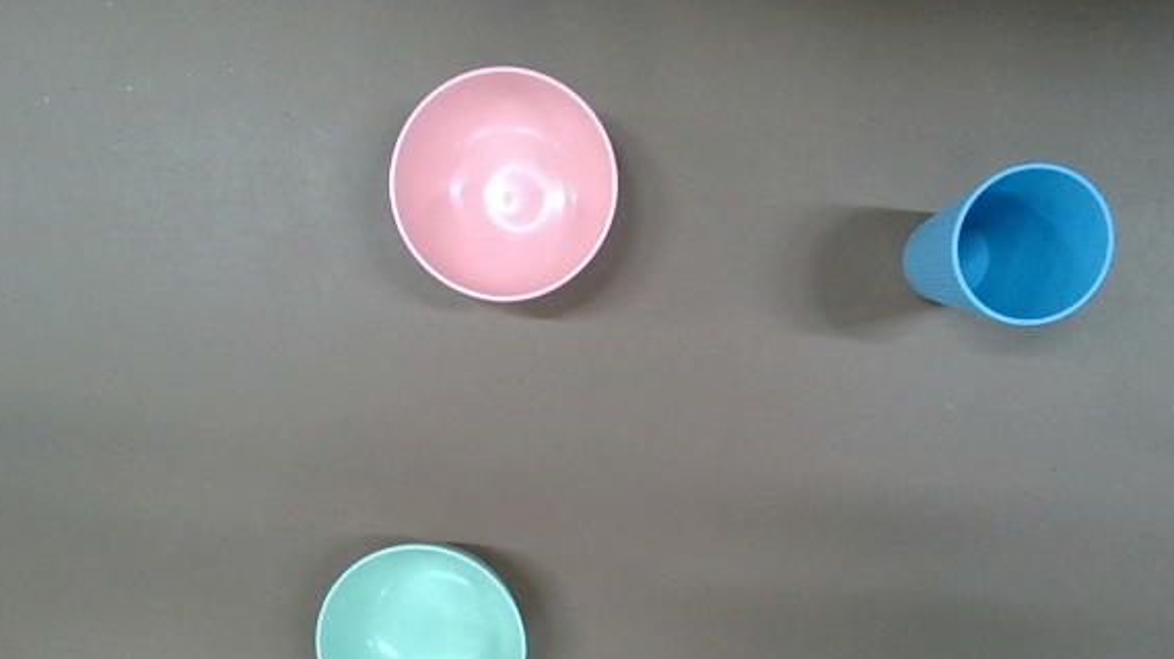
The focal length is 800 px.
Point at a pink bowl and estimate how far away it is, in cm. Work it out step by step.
Position in the image: (505, 163)
Edges: (422, 102), (585, 265)
Apparent size = √((585 - 422)² + (265 - 102)²) = 231 px
Physical size ≈ 13.6 cm
Depth = focal length · physical size / apparent size = 800 · 13.6 / 231 = 47.1 cm
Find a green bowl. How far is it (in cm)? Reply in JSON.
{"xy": [419, 631], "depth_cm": 55.8}
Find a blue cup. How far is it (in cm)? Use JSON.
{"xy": [1018, 252], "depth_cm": 48.3}
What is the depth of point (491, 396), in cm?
54.0
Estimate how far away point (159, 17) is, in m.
0.520
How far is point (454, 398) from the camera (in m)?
0.542
